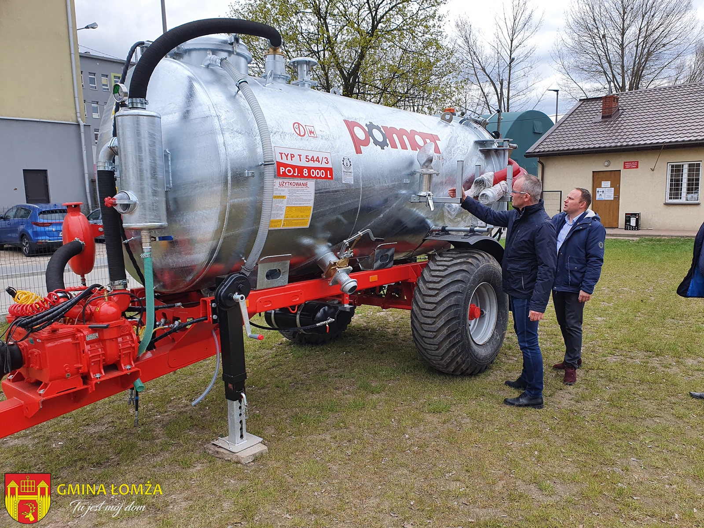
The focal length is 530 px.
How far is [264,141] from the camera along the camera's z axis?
3396 millimetres

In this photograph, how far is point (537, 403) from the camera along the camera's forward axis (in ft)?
14.7

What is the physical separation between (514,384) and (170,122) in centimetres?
370

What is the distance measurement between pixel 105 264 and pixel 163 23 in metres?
6.93

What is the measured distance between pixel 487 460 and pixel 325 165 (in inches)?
93.0

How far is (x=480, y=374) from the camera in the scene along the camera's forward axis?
523cm

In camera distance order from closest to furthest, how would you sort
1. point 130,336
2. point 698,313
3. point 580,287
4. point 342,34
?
point 130,336
point 580,287
point 698,313
point 342,34

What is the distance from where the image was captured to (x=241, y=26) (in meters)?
3.37

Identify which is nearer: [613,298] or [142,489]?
[142,489]

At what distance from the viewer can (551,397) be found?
187 inches

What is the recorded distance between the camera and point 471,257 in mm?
4996

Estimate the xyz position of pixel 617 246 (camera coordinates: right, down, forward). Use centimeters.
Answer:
(757, -51, 1502)

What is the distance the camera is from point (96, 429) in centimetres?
416

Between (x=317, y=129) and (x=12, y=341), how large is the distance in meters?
2.37

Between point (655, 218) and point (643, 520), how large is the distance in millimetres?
19391

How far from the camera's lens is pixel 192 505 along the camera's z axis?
3.11 m

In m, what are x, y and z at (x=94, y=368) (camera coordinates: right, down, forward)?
(-1.50, 0.61, 3.07)

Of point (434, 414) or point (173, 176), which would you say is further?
point (434, 414)

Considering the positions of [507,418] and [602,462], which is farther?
[507,418]

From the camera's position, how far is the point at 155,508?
3.10m

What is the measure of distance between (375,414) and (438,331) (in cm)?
92

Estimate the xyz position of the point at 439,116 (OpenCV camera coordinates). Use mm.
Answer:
(953, -1603, 5719)

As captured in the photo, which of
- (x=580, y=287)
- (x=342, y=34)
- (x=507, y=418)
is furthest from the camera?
(x=342, y=34)
